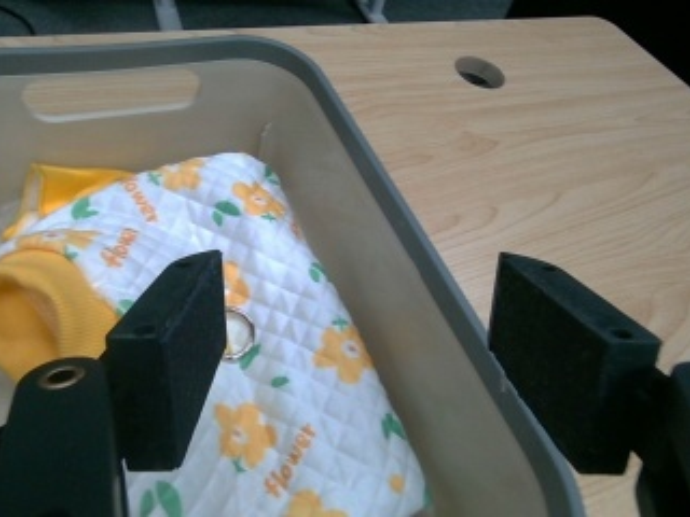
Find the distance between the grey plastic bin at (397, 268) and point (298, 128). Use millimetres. 107
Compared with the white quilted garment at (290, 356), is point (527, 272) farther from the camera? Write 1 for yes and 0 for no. 0
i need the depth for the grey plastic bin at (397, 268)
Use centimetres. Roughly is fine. 20
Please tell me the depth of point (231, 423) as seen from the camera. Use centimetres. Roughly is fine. 19
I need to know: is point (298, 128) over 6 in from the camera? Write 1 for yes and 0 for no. 1
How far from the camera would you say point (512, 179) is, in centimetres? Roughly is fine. 36
